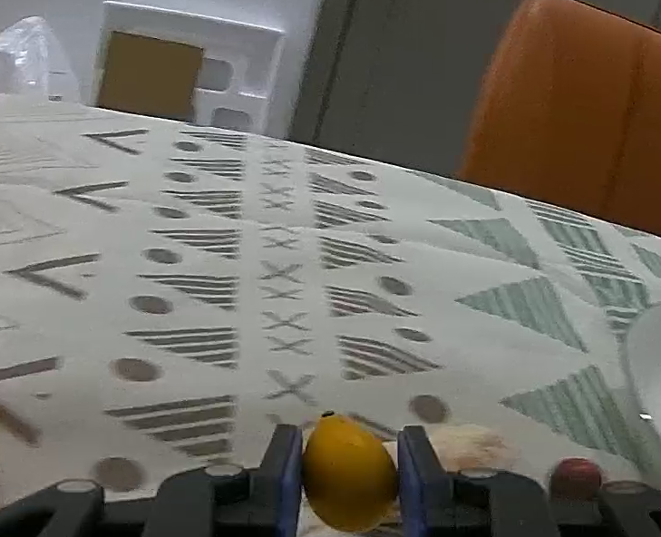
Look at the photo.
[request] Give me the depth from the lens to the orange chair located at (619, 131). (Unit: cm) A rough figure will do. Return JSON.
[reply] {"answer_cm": 77}
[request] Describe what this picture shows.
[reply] A gripper holds a small yellow fruit over a table with a patterned cloth, with an orange-brown chair back behind it.
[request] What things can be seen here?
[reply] Gripper, yellow fruit, small red object, patterned tablecloth, chair back, clear plastic
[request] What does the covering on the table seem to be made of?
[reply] It seems to be made of fabric.
